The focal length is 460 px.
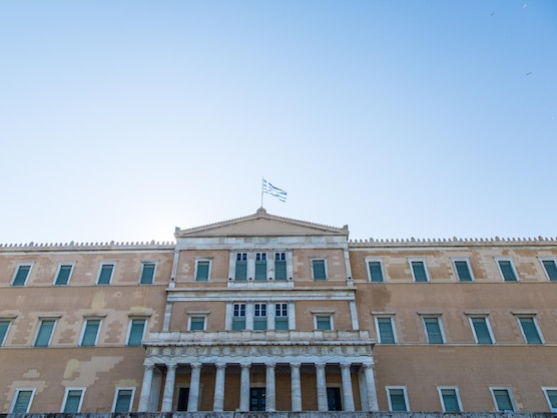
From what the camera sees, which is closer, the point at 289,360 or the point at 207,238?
the point at 289,360

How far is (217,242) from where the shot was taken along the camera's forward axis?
1347 inches

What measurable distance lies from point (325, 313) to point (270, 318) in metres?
3.62

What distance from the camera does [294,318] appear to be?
30496 mm

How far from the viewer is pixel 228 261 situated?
33279 mm

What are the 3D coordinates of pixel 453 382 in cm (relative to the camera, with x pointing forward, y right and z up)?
(2867, 1071, -1065)

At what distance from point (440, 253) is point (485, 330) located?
6.20 meters

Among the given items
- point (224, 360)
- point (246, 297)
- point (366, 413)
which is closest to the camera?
point (366, 413)

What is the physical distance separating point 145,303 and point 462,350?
21193mm

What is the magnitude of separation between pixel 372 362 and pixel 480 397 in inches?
290

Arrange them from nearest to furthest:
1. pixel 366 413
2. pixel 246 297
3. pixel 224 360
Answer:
pixel 366 413, pixel 224 360, pixel 246 297

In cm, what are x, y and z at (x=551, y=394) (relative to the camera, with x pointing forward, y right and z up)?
(2831, 1642, -1117)

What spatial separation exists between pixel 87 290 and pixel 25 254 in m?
6.33

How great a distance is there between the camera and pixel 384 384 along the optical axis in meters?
28.6

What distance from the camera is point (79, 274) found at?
33.4 m

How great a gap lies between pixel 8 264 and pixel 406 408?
29524 mm

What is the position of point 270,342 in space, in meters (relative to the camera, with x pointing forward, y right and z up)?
(26.82, -0.45, -7.75)

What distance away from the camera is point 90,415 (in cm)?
1530

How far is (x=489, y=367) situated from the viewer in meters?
29.2

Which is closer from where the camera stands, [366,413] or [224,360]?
[366,413]

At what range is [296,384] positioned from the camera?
26.0 m

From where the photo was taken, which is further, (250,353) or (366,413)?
(250,353)

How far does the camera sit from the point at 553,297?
32311 mm
